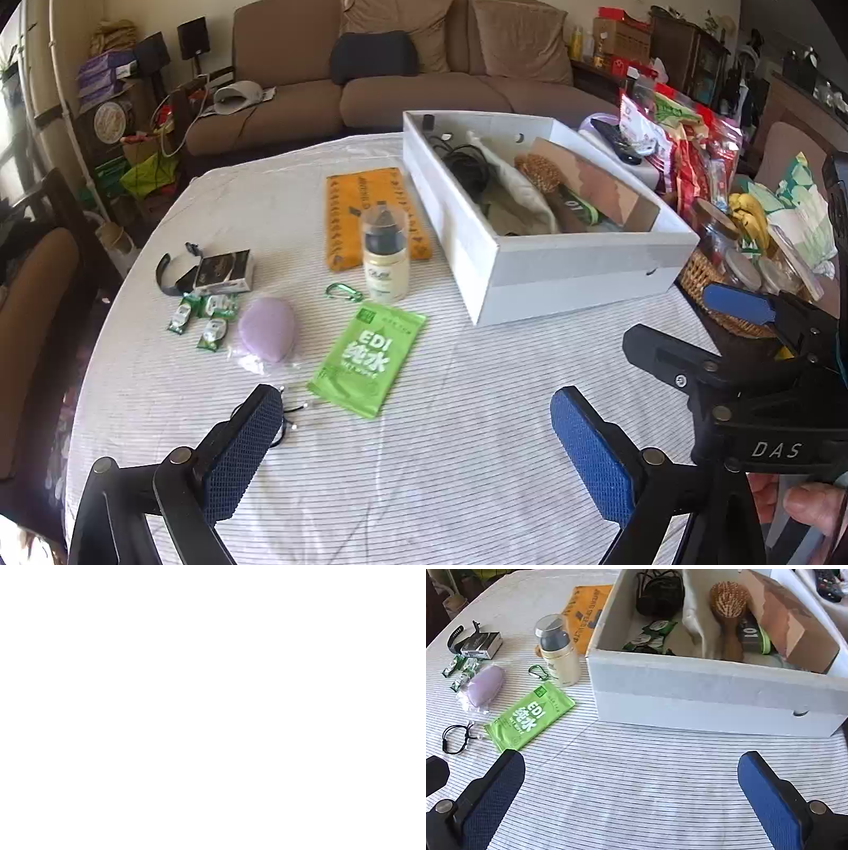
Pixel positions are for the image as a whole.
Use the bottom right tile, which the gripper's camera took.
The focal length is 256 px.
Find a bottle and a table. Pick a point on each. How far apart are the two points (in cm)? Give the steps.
Bottle: at (558, 652), depth: about 32.4 cm
Table: at (632, 826), depth: about 22.8 cm
Gap across the image: about 20.7 cm
Depth gap = 32.4 - 22.8 = 9.6 cm
Total distance = sqrt(gap across the image^2 + depth gap^2) = sqrt(20.7^2 + 9.6^2) = 22.8 cm
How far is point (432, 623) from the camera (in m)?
0.876
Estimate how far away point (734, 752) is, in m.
0.273
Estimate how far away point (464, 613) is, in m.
0.584
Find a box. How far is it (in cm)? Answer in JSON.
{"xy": [715, 698], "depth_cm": 24.5}
